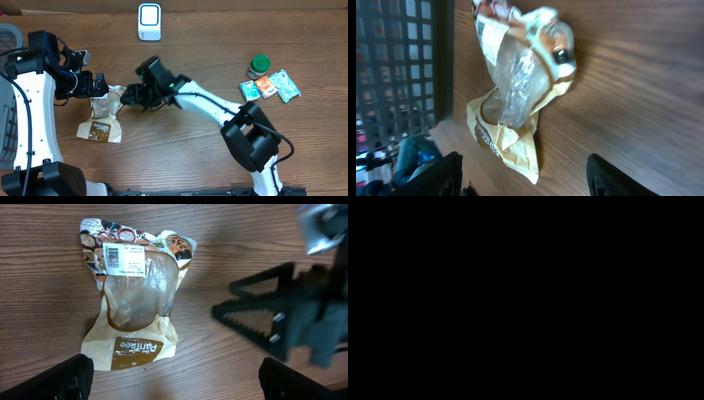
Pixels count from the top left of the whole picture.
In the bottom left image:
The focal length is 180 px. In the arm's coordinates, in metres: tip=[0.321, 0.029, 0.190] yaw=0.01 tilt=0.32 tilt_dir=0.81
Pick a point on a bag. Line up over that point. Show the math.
Bag: pixel (136, 312)
Going straight down, the gripper lands at: (148, 302)
Error right in the image ≈ -0.018 m
Error up in the image ≈ -0.018 m
Image right, in the arm's axes = (cos(yaw), sin(yaw)) = (cos(0.01), sin(0.01)) = (1.000, 0.010)
Image up, in the arm's axes = (-sin(yaw), cos(yaw)) = (-0.010, 1.000)
Move = error right * image right + error up * image up = -0.018 * (1.000, 0.010) + (-0.018) * (-0.010, 1.000) = (-0.018, -0.018) m
New position = tip + move = (0.321, 0.029) + (-0.018, -0.018) = (0.303, 0.011) m
Distance to move = sqrt((-0.018)^2 + (-0.018)^2) = 0.025 m
Lined up already (within 0.02 m)? 0.025 >= 0.02, so no
